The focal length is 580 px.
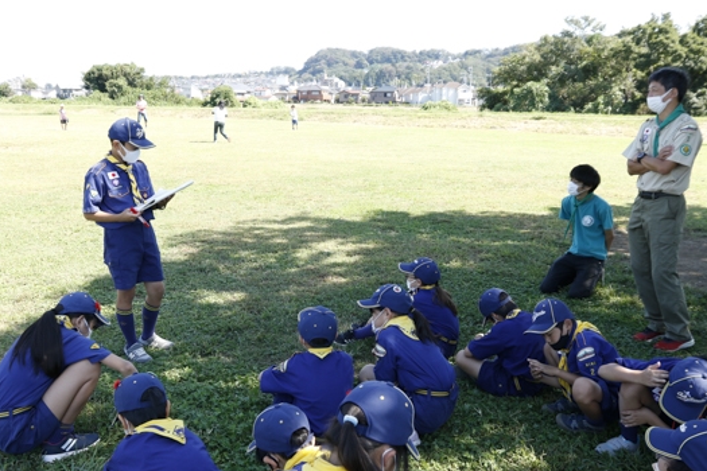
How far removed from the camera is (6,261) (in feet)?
23.1

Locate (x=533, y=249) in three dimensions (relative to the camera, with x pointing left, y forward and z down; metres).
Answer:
(-2.24, 7.19, 0.18)

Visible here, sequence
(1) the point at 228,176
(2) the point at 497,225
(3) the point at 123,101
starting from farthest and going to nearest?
(3) the point at 123,101 > (1) the point at 228,176 > (2) the point at 497,225

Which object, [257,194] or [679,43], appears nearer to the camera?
[257,194]

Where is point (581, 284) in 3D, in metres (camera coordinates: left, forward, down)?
(-2.17, 5.51, 0.47)

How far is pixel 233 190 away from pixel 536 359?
897 cm

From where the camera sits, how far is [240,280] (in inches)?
244

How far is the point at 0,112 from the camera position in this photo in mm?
39728

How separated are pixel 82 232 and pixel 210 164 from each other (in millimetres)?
7147

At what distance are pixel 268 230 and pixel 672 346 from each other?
5485 mm

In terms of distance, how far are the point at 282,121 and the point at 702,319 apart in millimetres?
32267

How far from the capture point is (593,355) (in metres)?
3.31

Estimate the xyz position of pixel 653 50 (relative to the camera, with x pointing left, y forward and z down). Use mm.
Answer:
(-19438, 37279, -11987)

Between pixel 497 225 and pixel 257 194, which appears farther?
pixel 257 194

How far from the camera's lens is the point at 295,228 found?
8.49m

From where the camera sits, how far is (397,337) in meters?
3.41

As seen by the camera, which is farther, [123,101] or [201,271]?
[123,101]

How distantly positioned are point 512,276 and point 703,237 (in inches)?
133

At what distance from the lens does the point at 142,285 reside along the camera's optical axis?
6.15 m

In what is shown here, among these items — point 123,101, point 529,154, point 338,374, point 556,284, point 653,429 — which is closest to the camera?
point 653,429

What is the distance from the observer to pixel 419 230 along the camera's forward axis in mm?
8179

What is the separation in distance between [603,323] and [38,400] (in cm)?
427

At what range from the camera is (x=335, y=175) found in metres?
13.6
